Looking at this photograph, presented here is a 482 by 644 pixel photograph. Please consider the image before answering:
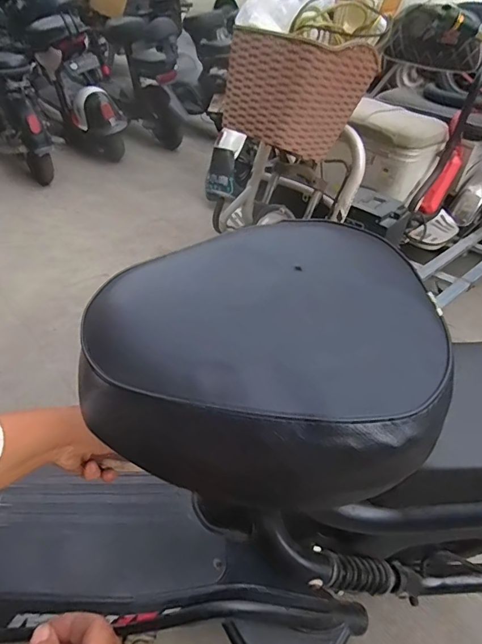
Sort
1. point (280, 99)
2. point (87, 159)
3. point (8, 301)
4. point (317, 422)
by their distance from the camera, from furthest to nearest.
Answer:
point (87, 159)
point (8, 301)
point (280, 99)
point (317, 422)

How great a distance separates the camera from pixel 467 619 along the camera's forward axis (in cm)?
87.2

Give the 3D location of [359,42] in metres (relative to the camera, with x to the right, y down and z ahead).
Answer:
(0.272, -0.638, 1.004)

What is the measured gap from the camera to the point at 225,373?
0.29 meters

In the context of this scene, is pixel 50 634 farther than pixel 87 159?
No

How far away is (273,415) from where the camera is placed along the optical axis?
0.28 metres

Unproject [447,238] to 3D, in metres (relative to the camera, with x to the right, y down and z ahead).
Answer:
(0.845, -0.341, 1.800)

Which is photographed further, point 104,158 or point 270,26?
point 104,158

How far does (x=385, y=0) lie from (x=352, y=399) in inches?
47.68

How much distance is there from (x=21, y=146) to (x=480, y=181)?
2171mm

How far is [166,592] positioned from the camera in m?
0.57

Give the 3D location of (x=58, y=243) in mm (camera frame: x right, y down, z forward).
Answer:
(-759, -326, 1822)

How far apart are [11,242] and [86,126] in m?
1.19

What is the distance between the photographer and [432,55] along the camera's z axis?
5.273 feet

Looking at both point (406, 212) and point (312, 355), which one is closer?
point (312, 355)

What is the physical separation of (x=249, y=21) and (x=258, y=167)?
0.46 m

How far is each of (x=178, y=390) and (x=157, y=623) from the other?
457 millimetres

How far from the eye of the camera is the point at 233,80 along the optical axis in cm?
110.4

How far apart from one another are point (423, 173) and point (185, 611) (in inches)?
61.96

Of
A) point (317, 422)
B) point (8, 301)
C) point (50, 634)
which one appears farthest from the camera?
point (8, 301)

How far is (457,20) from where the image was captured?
1143mm

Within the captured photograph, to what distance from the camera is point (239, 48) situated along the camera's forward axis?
1066 mm

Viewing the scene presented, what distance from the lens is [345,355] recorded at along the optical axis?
31.5 centimetres
